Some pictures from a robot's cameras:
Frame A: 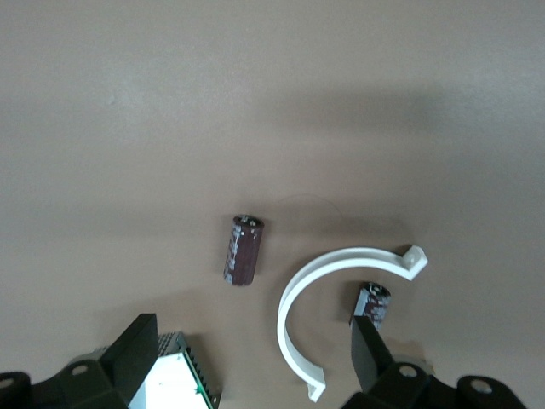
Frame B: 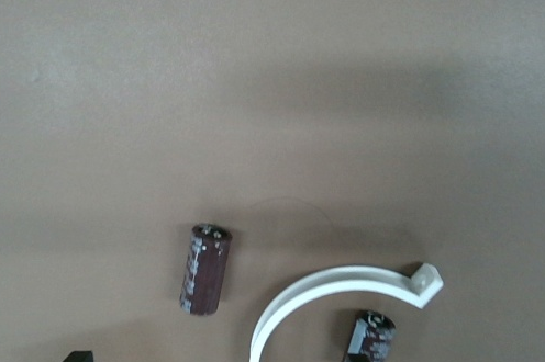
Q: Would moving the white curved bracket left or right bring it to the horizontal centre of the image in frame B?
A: Left
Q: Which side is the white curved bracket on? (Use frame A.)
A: Right
